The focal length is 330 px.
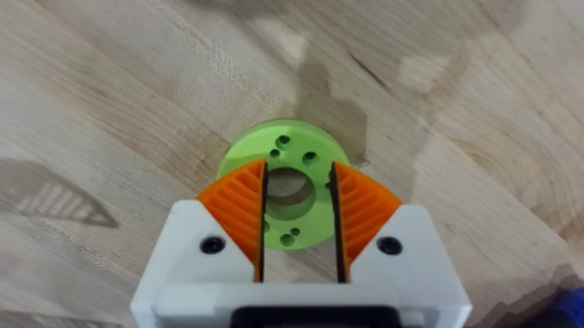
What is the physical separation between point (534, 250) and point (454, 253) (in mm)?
59

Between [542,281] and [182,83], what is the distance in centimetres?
30.3

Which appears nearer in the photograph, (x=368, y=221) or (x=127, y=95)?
(x=368, y=221)

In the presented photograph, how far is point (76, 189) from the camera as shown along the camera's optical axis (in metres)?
0.23

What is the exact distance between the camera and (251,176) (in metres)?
0.18

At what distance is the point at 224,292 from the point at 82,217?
183 mm

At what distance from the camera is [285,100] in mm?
210

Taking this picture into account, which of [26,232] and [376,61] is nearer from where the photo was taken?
[376,61]

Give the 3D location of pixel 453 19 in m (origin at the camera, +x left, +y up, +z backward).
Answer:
(-0.091, 0.081, -0.193)

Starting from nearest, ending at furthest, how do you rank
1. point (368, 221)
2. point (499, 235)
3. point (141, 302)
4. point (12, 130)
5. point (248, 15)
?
1. point (141, 302)
2. point (368, 221)
3. point (248, 15)
4. point (12, 130)
5. point (499, 235)

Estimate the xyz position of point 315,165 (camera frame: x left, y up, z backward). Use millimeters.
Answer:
(-12, -4, -204)

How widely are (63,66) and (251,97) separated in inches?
4.54

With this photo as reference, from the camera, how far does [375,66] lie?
202mm

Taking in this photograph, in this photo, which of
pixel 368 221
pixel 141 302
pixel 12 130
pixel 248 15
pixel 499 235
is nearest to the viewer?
pixel 141 302

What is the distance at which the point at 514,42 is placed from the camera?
0.646ft

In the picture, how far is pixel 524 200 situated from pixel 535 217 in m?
0.02

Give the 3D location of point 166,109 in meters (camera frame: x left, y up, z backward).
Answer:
(0.082, 0.032, -0.212)

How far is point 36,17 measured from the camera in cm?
19.3

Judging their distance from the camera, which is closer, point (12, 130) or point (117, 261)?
point (12, 130)

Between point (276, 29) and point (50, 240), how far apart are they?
0.23 meters

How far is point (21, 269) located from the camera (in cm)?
25.9

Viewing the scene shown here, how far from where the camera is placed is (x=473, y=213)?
238 millimetres

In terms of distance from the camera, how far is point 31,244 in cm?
25.1
